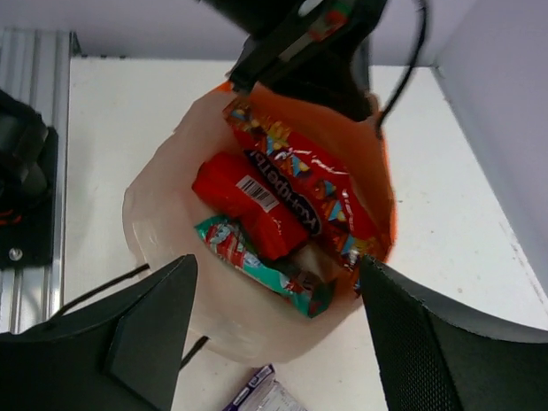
Input: Is a patterned red packet visible? (yes/no)
Output: yes
Input: Where in the image can you see the plain red packet?
Output: (245, 202)
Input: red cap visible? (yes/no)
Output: no
Input: Which is the more faraway one, the spot at pixel (316, 102) or the spot at pixel (417, 15)?
Output: spot at pixel (417, 15)
Input: Find the green packet. Give the pixel, then the depth in metres.
Output: (263, 259), 0.361m
